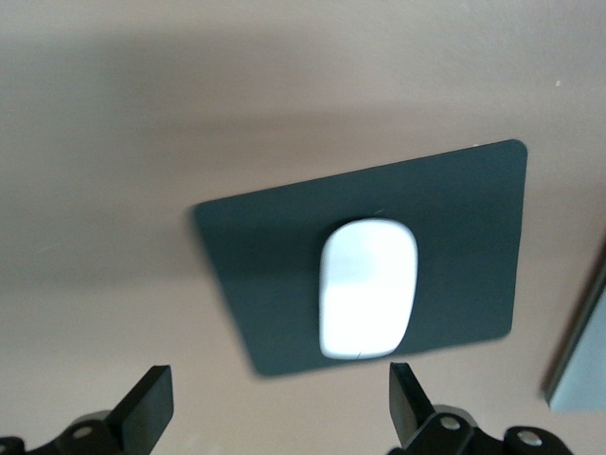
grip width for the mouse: 6.3 cm.
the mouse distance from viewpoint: 22.8 cm.
